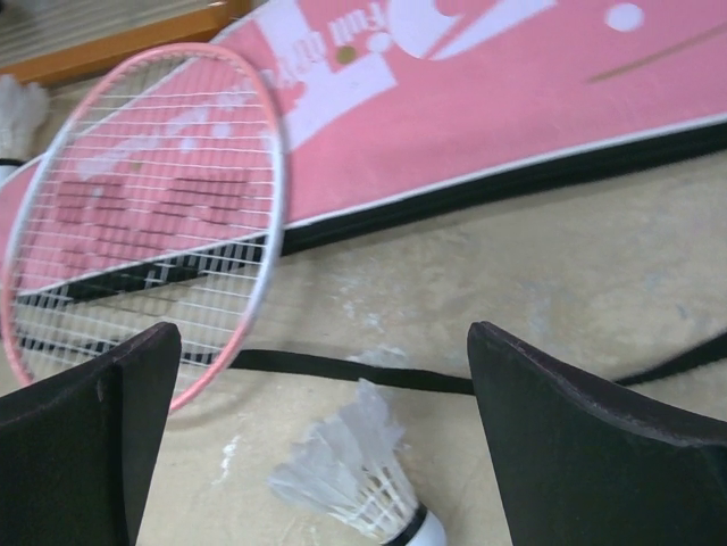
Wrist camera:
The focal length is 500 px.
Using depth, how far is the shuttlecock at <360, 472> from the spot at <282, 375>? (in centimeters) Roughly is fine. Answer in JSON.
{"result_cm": 9}
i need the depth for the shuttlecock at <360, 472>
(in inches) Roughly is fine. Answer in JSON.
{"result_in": 8}
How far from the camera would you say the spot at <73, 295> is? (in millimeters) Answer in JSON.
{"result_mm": 293}
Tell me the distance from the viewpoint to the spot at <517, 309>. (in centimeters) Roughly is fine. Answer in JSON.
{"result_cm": 25}
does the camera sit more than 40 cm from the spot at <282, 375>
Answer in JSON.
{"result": false}
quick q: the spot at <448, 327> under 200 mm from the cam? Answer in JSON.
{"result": false}
